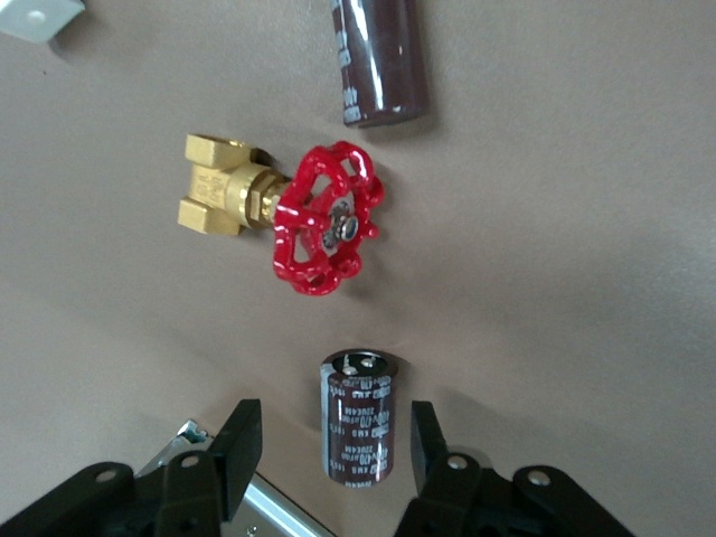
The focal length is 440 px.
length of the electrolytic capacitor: 5.2 cm.
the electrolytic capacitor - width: 2.8 cm.
